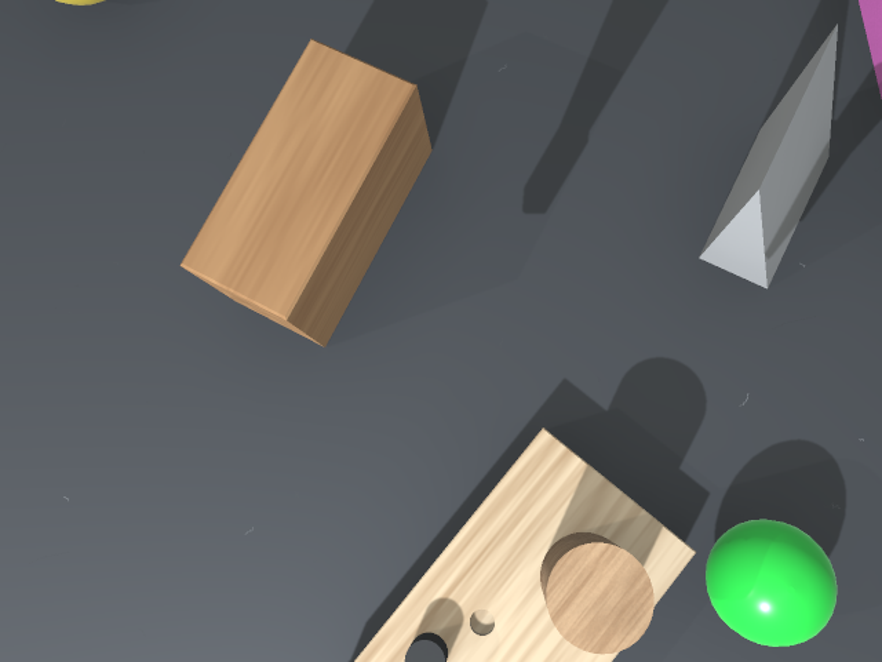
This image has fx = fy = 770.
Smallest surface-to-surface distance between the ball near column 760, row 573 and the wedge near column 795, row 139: 89 mm
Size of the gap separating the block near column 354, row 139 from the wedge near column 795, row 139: 117 mm
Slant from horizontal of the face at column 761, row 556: 36 degrees
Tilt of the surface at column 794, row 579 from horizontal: 10 degrees
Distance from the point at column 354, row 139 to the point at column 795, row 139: 146 mm
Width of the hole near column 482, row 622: 9 mm
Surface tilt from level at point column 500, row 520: 0 degrees
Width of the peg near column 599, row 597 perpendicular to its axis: 31 mm
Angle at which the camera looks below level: 78 degrees
